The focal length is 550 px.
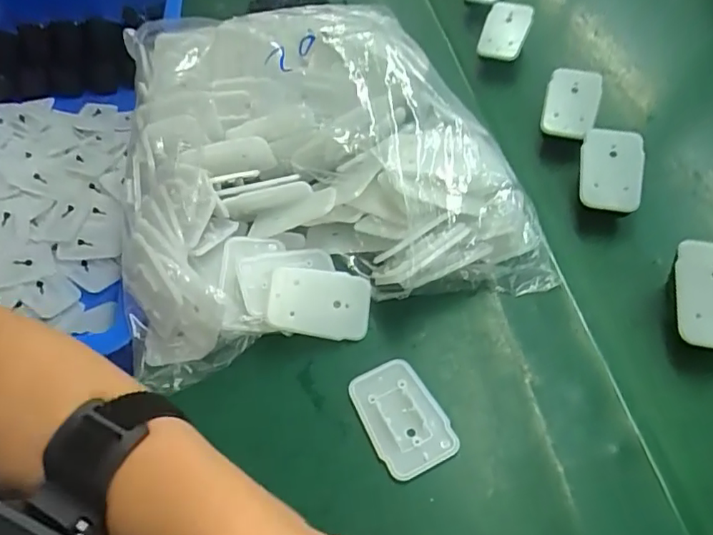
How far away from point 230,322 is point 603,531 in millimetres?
240

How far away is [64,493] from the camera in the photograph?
241mm

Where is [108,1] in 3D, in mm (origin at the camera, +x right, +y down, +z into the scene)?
(-303, -325, 676)

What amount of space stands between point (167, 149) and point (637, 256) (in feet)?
1.139

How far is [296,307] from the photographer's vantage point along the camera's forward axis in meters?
0.360

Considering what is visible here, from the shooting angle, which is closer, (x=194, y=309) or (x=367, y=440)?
(x=367, y=440)

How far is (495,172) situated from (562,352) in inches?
5.06

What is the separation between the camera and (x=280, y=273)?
360 millimetres

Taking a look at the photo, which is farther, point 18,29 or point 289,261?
point 18,29

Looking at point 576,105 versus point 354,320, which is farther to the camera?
point 576,105

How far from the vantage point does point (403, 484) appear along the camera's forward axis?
30.7cm

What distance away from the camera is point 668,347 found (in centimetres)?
35.2

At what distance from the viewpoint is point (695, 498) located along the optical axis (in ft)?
0.966

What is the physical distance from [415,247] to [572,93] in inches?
8.01

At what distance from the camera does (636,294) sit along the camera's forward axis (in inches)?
14.98

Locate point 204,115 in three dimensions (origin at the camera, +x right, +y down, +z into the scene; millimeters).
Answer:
(-112, -111, 406)

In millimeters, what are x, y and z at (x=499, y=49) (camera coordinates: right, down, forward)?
(129, -196, 498)

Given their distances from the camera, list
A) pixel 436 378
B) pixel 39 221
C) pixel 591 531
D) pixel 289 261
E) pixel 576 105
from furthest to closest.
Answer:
pixel 39 221
pixel 576 105
pixel 289 261
pixel 436 378
pixel 591 531

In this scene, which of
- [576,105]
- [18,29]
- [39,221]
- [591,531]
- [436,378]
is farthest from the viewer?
[18,29]

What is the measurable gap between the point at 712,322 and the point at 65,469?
352 millimetres

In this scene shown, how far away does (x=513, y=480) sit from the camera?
0.303 meters

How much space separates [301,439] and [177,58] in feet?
0.968

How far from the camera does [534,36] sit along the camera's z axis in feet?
1.639
